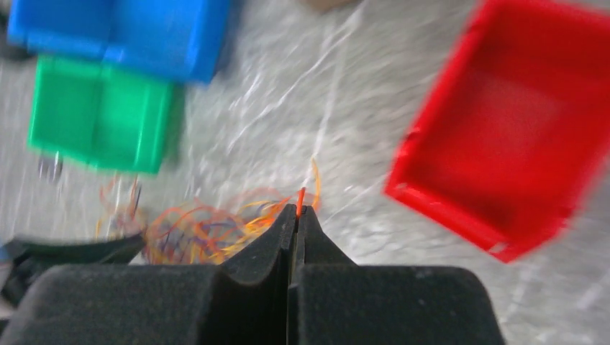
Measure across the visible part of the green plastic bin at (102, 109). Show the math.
True span: about 18.6 cm
Edge pixels: (33, 106), (169, 126)
Span in pixels = sqrt((169 - 33)^2 + (126 - 106)^2) = 137 px
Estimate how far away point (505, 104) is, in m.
0.28
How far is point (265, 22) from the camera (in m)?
0.37
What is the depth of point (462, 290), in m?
0.03
